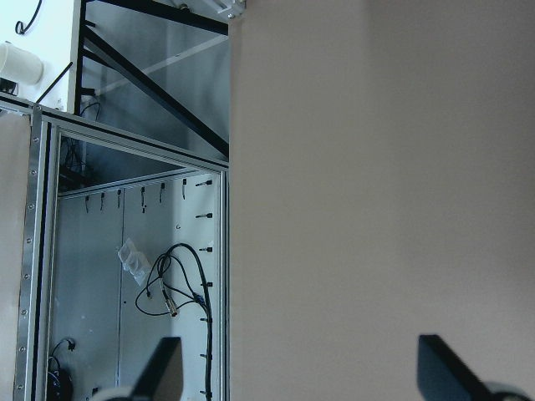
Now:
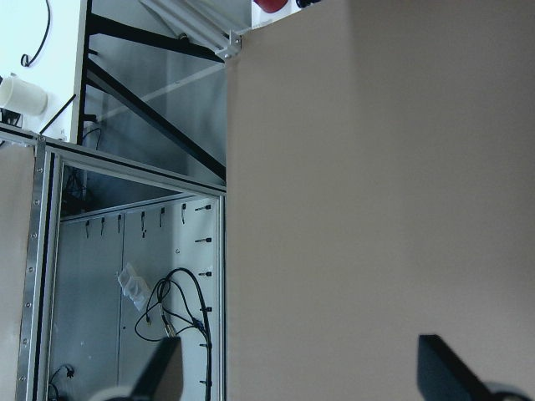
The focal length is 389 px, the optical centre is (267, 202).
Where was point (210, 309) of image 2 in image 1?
[210, 284]
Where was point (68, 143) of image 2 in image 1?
[65, 113]
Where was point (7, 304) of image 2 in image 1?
[6, 276]
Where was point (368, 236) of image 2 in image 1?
[376, 206]
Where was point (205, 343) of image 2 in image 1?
[205, 318]
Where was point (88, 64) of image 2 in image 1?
[85, 32]
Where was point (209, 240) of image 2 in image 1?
[210, 215]
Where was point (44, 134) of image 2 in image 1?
[40, 103]
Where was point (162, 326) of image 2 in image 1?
[163, 300]
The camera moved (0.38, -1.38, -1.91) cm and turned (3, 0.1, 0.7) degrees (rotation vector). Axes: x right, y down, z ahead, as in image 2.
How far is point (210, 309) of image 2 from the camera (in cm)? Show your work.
Match in image 1: (210, 284)
Lens distortion: small
Corrected for the turn = (210, 284) rotated by (-3, -0.1, -0.7) degrees = (210, 306)
Parallax in y = 306 - 309 = -3 px, too small to triangulate
Depth by eye ≈ 134.0 cm
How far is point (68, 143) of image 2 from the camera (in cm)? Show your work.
Match in image 1: (65, 113)
Lens distortion: small
Corrected for the turn = (65, 113) rotated by (-3, -0.1, -0.7) degrees = (65, 137)
Parallax in y = 137 - 143 = -6 px, too small to triangulate
Depth by eye ≈ 91.9 cm
